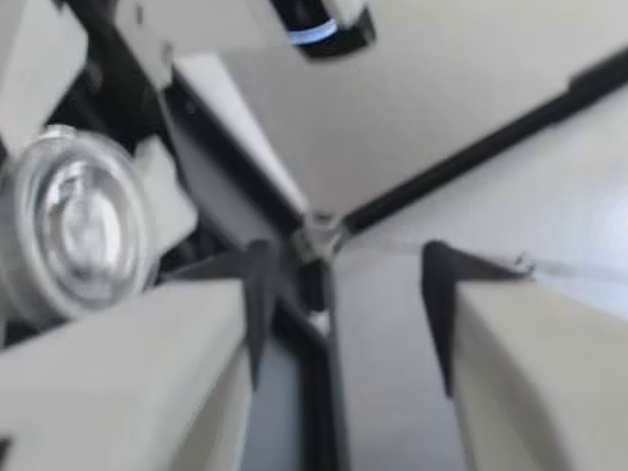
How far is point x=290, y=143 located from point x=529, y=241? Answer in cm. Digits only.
23.4

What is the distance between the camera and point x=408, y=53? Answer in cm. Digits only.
79.0

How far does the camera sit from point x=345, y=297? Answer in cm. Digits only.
79.4

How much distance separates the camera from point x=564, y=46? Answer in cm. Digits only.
78.3

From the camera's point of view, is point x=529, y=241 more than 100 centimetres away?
no

